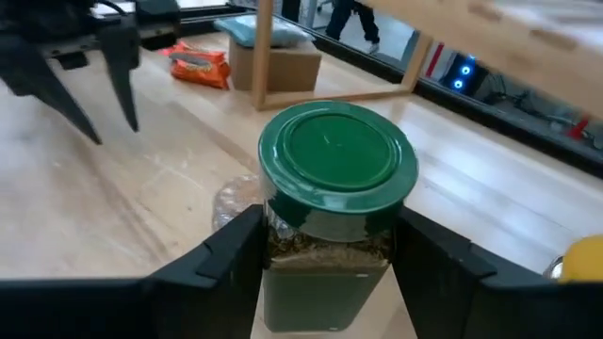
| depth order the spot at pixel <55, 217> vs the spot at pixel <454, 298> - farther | the spot at pixel <55, 217> |
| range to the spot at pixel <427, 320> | 8 cm |
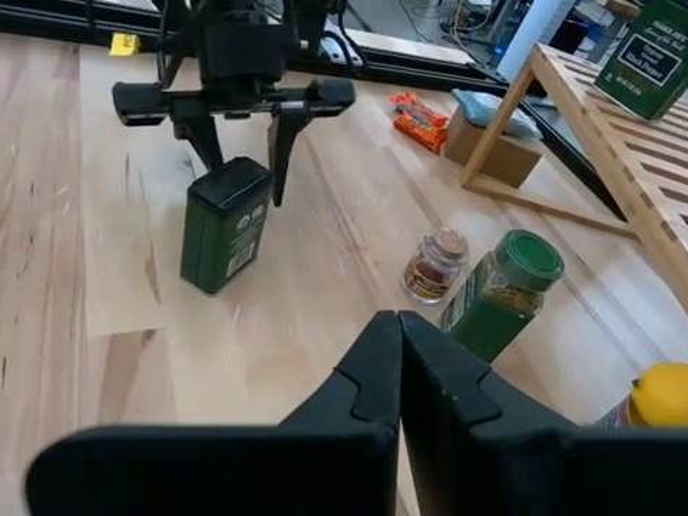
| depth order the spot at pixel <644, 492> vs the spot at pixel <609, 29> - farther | the spot at pixel <609, 29> |
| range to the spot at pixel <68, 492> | 4 cm |
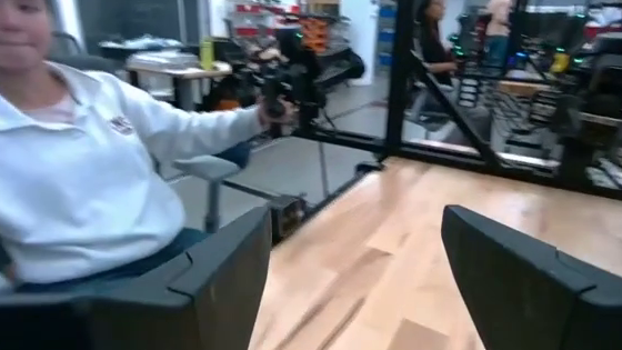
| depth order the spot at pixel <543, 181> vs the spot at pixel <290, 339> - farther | the spot at pixel <543, 181> |
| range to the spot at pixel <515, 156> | 82 cm |
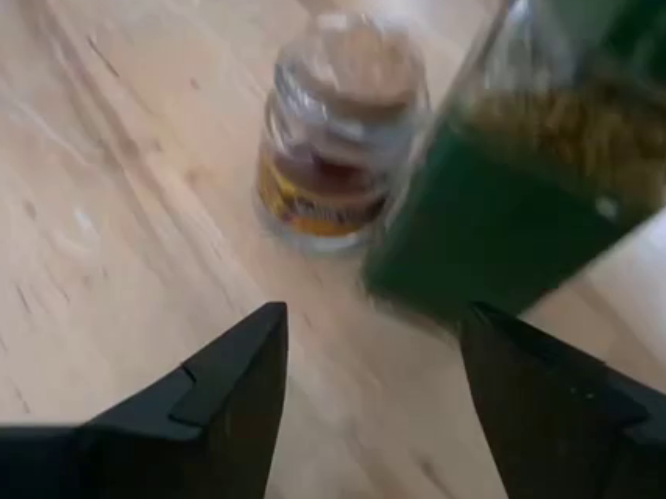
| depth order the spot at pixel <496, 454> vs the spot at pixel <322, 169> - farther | the spot at pixel <322, 169> |
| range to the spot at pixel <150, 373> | 13 cm |
